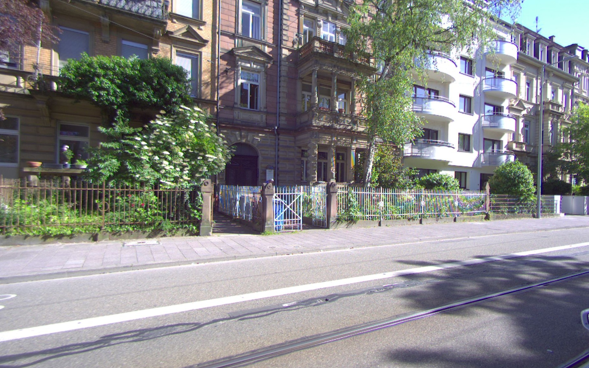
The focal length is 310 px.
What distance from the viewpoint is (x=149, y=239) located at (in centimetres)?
760

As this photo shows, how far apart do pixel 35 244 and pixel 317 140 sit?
39.6 ft

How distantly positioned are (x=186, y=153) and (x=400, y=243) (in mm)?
8217

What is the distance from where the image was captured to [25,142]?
11.6m

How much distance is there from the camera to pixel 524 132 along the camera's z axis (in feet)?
99.1

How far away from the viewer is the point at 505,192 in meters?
18.0

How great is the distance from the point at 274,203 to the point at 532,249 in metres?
7.22

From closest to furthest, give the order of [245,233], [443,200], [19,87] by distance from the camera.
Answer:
[245,233] → [19,87] → [443,200]

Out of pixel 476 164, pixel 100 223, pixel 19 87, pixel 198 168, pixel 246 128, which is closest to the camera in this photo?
pixel 100 223

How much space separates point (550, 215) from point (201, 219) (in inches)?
793

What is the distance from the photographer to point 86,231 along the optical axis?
25.0 feet

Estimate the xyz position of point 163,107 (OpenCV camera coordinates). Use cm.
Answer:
(-540, -304, 1286)

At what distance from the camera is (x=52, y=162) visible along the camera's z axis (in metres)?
10.8

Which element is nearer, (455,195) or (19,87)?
(19,87)

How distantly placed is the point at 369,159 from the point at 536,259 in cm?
943

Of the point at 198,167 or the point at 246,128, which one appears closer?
the point at 198,167

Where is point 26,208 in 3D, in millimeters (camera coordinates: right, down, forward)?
(-6533, 566, 7584)

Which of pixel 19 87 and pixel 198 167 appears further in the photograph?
pixel 19 87

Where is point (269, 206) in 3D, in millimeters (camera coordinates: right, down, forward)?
(-817, 681, 9890)

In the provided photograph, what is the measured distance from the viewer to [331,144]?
643 inches

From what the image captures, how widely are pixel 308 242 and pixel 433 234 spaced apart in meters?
4.59

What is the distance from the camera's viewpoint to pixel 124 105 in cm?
1165

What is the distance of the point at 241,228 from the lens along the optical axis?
10236 millimetres
